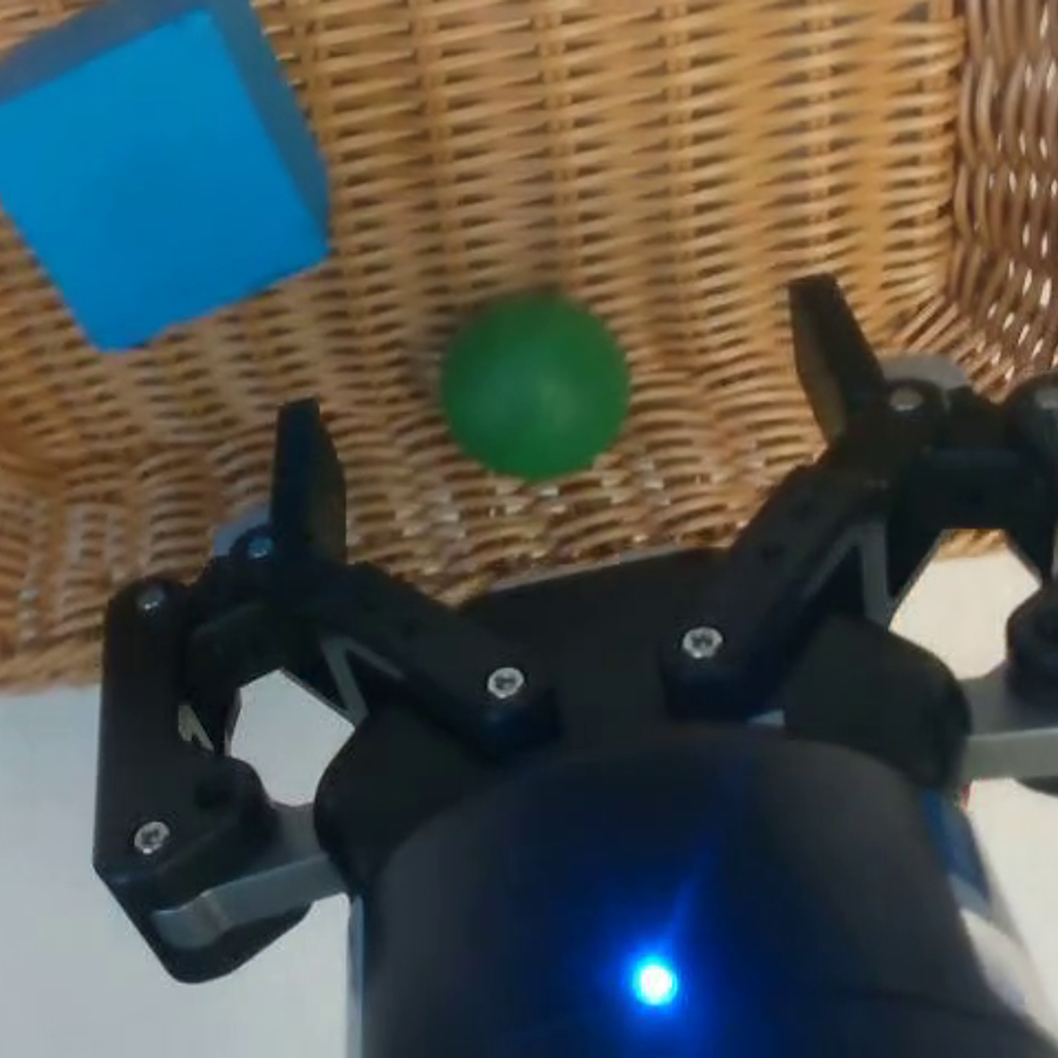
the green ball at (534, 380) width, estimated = 4.3 centimetres.
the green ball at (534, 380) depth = 29.6 centimetres.
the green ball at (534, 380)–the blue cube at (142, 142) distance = 10.3 centimetres.
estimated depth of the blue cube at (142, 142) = 23.5 centimetres.
